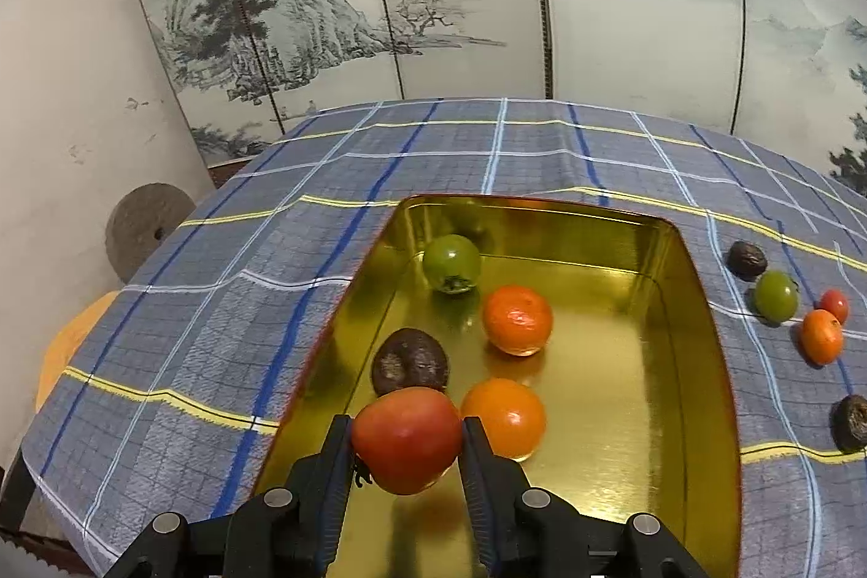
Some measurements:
Does the green tomato @ (452,260) measure less than 0.02 metres from side to side? (yes/no) -> No
Not the length, the width: how wide is the red tomato @ (408,434)? Answer in m. No need to be exact. Digits only. -> 0.03
How much distance separates the camera from the red tomato @ (408,434)? Answer in m. No need to be exact. Digits only. -> 0.10
